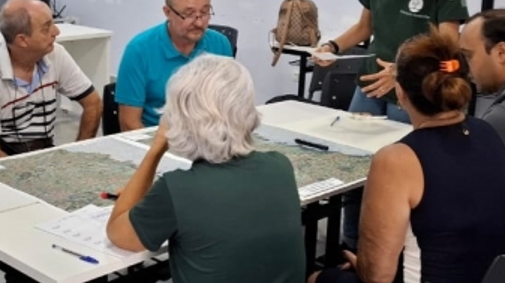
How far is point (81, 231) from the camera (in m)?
1.958
